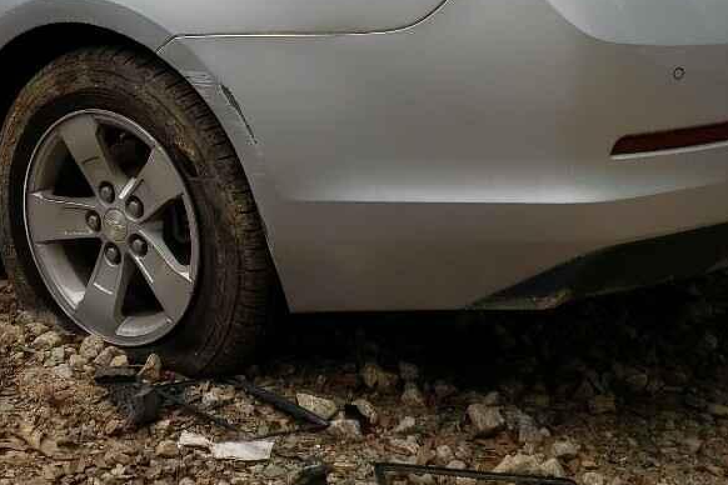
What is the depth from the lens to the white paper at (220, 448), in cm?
298.2
